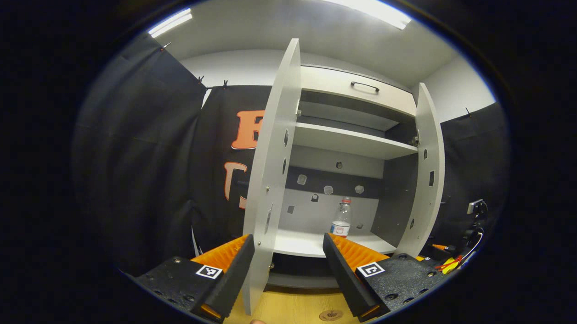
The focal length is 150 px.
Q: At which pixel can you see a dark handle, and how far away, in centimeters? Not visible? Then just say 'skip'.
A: (364, 86), 44.4cm
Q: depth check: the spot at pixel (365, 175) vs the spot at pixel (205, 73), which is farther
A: Looks like the spot at pixel (205, 73).
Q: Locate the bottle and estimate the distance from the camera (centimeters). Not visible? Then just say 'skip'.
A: (341, 219), 39.9cm
